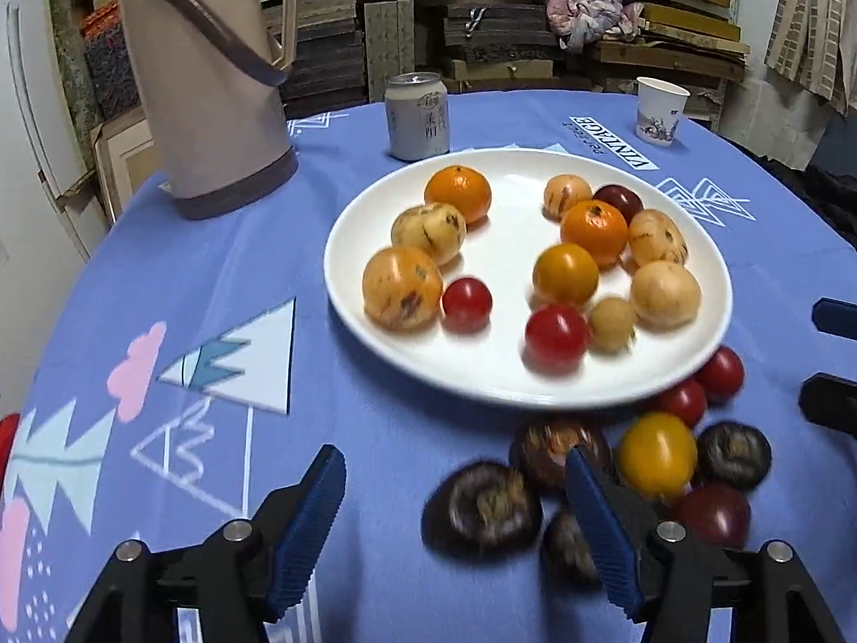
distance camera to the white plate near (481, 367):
204 mm
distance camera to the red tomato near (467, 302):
206 mm
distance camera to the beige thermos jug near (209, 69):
249 mm
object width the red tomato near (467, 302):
26 mm
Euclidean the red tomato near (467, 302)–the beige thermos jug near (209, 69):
330 mm
